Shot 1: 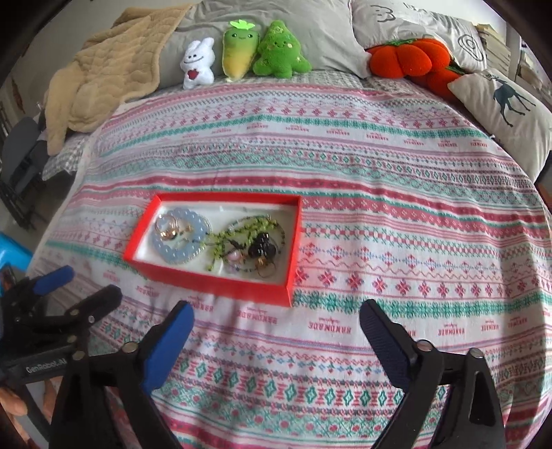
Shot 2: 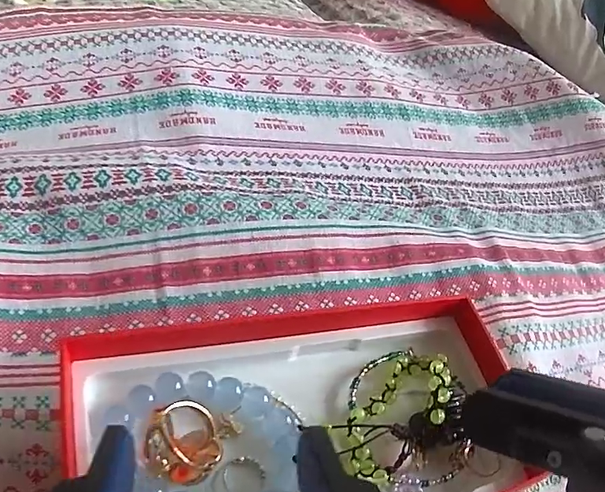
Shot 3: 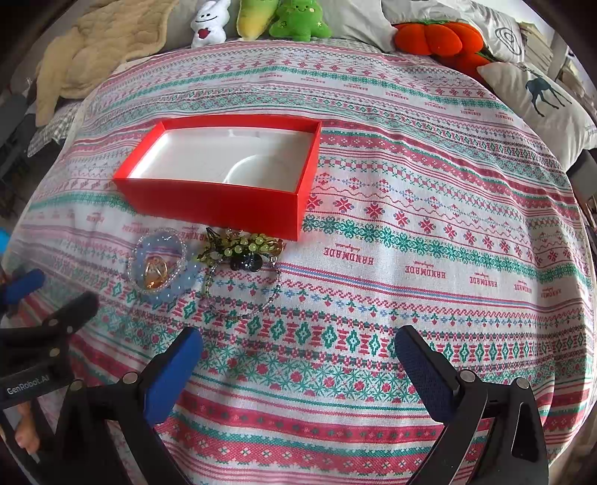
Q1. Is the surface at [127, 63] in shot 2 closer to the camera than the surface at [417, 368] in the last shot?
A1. nope

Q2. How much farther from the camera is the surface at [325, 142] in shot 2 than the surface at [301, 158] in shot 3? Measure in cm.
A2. 19.7

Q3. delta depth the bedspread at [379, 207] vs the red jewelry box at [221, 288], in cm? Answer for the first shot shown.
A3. 4.8

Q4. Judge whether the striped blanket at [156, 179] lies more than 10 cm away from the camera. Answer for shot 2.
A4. yep

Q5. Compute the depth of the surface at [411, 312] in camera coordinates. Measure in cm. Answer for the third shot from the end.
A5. 18.0

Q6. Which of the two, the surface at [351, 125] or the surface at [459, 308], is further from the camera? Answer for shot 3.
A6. surface at [351, 125]

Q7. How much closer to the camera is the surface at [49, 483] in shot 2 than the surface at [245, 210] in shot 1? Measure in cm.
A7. 6.1

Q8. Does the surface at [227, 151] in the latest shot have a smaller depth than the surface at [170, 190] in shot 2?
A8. yep

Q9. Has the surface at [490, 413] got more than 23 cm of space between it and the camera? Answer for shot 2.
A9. nope

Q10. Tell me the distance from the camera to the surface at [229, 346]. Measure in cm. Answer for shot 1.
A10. 18.8

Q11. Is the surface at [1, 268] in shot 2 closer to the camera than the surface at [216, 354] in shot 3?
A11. nope

